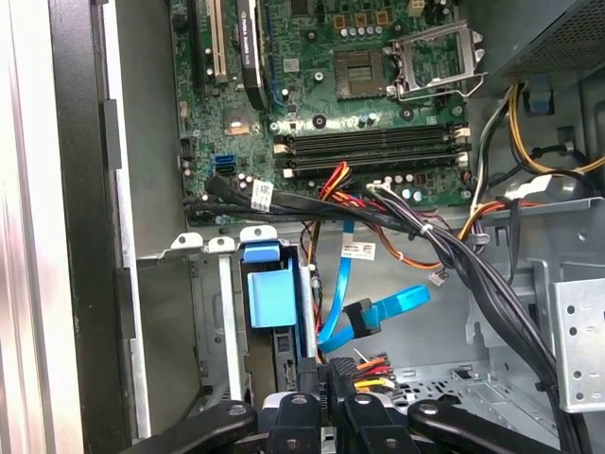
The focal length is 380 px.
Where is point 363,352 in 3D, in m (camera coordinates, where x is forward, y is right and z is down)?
(0.332, 0.056, 0.107)

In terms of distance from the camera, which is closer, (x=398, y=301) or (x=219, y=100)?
(x=398, y=301)

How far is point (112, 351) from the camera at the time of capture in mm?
160

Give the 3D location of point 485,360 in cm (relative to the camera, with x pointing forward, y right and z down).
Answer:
(32.8, 16.3, 11.4)

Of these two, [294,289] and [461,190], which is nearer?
[294,289]

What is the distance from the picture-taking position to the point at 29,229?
33.7 centimetres

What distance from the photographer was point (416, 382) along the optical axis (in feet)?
1.048

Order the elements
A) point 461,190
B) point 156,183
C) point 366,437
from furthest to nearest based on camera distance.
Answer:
point 461,190, point 156,183, point 366,437

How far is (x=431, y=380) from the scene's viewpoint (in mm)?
320

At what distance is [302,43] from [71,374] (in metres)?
0.357

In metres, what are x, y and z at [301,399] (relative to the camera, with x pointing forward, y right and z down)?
(0.114, 0.000, 0.051)

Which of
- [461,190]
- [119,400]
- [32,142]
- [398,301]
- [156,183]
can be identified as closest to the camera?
[119,400]

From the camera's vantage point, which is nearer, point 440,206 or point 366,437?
point 366,437

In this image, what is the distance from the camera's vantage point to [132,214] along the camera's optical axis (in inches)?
6.74

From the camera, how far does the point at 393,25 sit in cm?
31.8

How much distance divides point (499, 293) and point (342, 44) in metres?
0.234

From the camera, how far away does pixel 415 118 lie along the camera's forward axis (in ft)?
1.043

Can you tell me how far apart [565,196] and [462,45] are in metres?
0.145

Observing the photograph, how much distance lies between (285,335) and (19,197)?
304mm

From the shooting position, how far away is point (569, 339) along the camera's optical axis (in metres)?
0.171

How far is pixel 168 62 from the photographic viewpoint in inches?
12.10

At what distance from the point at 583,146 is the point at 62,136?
15.20 inches

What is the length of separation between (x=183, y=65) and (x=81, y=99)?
0.589 ft
